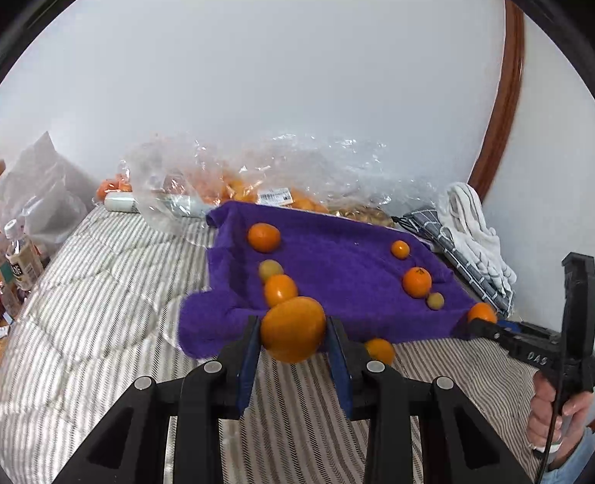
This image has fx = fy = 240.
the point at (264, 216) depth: 332mm
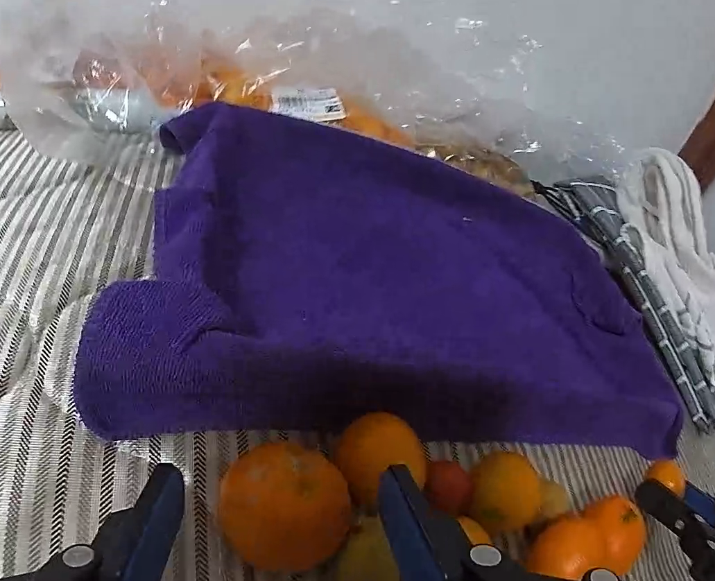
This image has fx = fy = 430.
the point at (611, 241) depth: 409mm
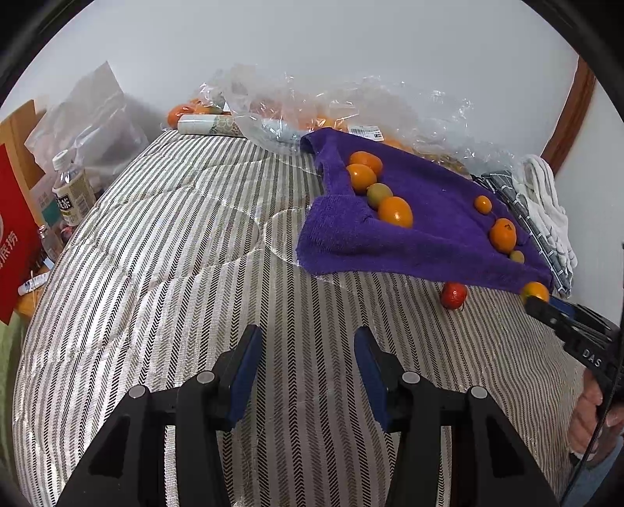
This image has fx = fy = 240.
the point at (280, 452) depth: 87mm
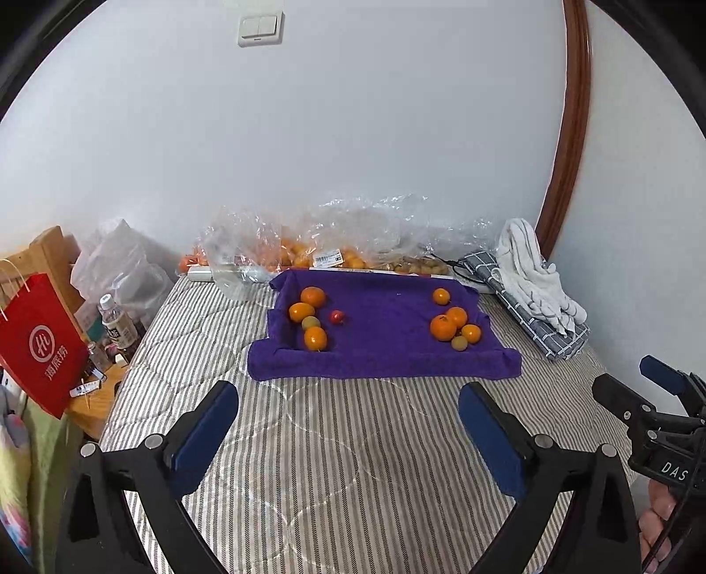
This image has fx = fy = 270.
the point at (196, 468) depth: 66mm
